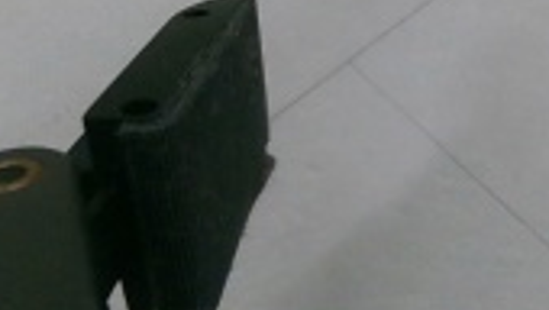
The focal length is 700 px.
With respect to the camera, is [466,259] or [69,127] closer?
[466,259]

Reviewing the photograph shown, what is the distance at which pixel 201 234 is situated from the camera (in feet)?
0.295

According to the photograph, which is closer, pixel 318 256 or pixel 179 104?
pixel 179 104

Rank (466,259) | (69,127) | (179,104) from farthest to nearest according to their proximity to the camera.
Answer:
1. (69,127)
2. (466,259)
3. (179,104)

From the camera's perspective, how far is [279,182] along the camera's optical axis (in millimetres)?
153

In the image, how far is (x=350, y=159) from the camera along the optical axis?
15.3 cm

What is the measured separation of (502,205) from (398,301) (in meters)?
0.030

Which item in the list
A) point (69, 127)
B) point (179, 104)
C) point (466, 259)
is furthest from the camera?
point (69, 127)

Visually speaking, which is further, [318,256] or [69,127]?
[69,127]

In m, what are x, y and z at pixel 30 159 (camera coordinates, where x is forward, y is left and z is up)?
(0.086, 0.027, 0.000)

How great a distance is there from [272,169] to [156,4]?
0.055 metres

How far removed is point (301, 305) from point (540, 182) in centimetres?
5.6

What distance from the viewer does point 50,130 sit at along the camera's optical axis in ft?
0.547

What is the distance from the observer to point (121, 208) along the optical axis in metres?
0.085

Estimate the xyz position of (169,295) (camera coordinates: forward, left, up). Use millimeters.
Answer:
(90, 12, -17)

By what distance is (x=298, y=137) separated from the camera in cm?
15.7

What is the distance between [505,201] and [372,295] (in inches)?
1.35

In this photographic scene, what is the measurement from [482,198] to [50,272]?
0.098 m

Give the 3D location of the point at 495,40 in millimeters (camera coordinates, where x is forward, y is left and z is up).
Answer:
(161, -53, 28)

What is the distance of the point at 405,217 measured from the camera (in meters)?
0.145

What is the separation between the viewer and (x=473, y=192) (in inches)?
5.73

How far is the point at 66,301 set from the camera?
0.066 metres

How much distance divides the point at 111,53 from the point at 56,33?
0.050 feet
